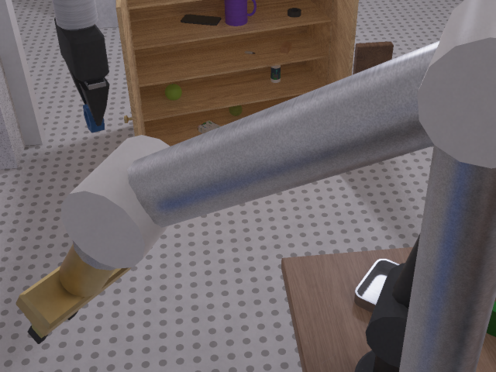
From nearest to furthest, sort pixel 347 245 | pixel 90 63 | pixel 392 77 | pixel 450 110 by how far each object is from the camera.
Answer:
1. pixel 450 110
2. pixel 392 77
3. pixel 90 63
4. pixel 347 245

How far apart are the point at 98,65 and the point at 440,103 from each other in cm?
47.7

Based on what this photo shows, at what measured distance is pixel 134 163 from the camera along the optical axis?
458 mm

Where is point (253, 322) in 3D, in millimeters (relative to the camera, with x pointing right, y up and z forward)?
(15, -410, 1880)

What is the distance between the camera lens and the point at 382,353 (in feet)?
2.41

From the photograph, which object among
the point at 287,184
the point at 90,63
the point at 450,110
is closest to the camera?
the point at 450,110

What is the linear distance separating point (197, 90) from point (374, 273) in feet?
5.94

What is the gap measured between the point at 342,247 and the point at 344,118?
1817mm

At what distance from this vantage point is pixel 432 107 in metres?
0.32

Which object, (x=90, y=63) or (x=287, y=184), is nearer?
(x=287, y=184)

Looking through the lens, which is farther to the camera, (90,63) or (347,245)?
(347,245)

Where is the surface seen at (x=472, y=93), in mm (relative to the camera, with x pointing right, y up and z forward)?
(110, 45, 305)

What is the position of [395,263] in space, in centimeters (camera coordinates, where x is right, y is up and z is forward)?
(24.0, -12.7, 101.5)

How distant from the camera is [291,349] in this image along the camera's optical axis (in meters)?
1.80

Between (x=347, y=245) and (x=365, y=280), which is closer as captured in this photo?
(x=365, y=280)

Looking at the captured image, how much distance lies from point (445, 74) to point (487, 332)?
724mm

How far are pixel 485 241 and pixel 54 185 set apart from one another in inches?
88.75

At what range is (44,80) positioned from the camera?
10.294 ft

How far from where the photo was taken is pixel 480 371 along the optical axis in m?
0.87

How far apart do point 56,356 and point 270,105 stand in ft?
5.06

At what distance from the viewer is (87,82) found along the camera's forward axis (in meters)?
0.71

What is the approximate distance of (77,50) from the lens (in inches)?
26.80

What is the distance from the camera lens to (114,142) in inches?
105.18
